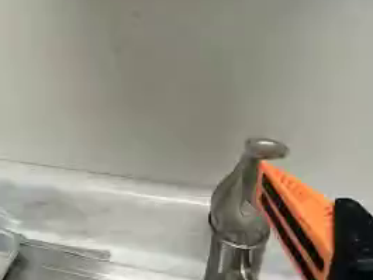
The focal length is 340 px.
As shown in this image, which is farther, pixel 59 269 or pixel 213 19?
pixel 59 269

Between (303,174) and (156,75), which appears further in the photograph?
(303,174)

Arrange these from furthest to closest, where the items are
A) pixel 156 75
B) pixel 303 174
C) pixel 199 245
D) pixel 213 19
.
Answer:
1. pixel 199 245
2. pixel 303 174
3. pixel 156 75
4. pixel 213 19

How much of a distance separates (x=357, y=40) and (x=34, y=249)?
1.432 feet

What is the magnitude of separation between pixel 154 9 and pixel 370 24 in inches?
7.18

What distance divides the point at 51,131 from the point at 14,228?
0.535 feet

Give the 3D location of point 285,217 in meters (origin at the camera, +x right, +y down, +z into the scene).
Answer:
(0.043, 0.034, 0.168)

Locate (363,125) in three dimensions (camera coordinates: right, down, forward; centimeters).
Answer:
(16.7, -1.6, 36.1)

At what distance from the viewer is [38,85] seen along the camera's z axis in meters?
0.356

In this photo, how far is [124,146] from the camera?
398mm

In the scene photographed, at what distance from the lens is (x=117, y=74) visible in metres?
0.342

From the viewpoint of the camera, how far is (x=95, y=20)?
310mm

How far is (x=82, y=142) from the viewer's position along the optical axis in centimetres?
39.9

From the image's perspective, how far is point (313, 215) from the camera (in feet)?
0.491

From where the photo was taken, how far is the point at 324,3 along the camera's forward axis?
0.295m

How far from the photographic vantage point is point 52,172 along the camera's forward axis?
42.2 cm

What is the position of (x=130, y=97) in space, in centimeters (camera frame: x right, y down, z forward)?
(-6.0, -4.5, 35.9)

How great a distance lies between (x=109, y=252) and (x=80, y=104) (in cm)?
20.3

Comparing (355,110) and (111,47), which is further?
(355,110)

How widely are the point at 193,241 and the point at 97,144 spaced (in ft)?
0.540

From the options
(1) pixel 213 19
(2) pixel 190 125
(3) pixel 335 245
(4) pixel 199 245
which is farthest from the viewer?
(4) pixel 199 245

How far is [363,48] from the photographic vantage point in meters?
0.316

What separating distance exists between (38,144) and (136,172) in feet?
0.425
